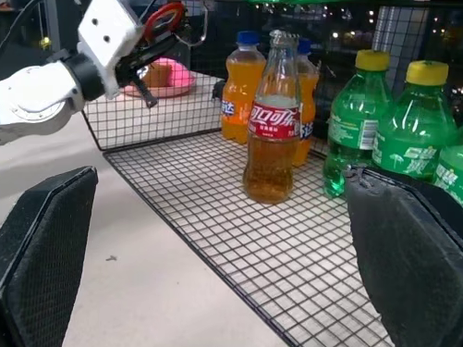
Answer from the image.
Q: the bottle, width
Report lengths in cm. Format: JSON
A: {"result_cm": 4.8}
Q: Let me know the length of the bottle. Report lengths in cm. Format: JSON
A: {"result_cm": 17.4}
